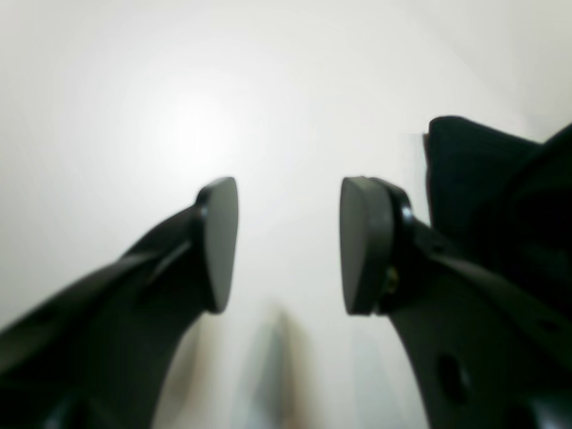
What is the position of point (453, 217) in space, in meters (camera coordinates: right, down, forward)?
(0.114, 0.002, 0.217)

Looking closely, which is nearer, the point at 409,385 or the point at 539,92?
the point at 409,385

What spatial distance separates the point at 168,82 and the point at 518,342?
0.204 m

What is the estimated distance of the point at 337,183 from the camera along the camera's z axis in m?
0.207

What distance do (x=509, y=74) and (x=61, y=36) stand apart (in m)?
0.347

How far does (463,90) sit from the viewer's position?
0.265m

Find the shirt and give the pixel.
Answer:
(477, 173)

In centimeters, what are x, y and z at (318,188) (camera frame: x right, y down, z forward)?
(2.0, -1.6, 20.3)

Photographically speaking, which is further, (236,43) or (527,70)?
(527,70)

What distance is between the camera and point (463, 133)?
0.226 metres

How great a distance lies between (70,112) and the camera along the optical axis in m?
0.174

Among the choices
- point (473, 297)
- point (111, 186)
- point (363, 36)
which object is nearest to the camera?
point (473, 297)

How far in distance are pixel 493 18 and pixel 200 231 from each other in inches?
14.48

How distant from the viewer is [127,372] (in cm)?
6.6

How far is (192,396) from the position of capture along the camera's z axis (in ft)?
0.505

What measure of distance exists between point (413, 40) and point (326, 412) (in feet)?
0.910

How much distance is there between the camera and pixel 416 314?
3.23 inches

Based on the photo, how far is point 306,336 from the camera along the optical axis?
6.95 inches
